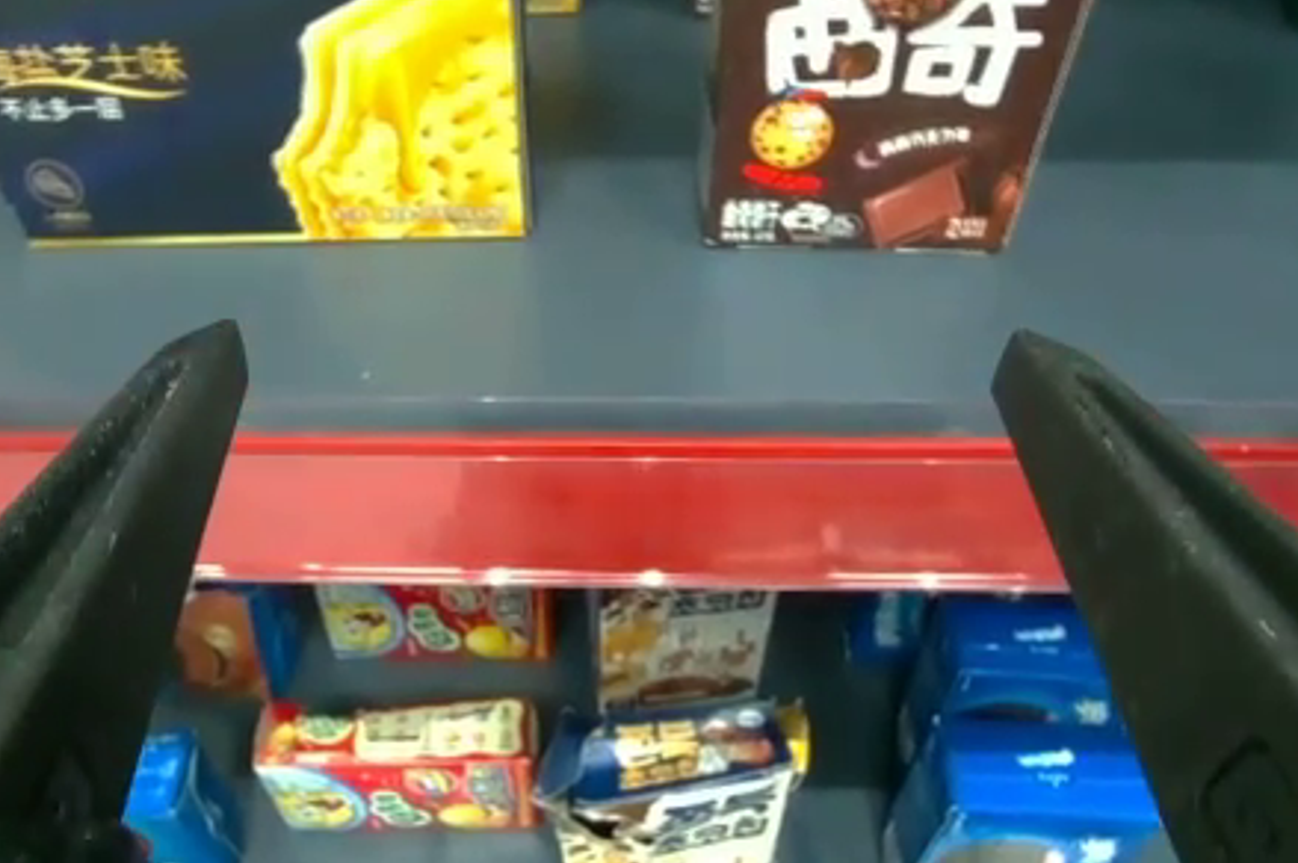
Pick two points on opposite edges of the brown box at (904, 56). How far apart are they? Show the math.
Physical span ~ 9.2 cm
Edges: (716, 52), (1067, 61)
Apparent span = sqrt((1067 - 716)**2 + (61 - 52)**2) = 351 px
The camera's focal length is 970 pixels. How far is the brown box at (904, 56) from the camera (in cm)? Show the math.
Distance = focal length * physical span / apparent span = 970 * 9.2 / 351 = 25.4 cm
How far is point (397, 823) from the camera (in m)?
0.567
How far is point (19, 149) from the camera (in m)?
0.284
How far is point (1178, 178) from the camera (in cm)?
31.1
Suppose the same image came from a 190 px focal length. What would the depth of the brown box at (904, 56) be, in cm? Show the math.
Distance = focal length * physical span / apparent span = 190 * 9.2 / 351 = 5.0 cm
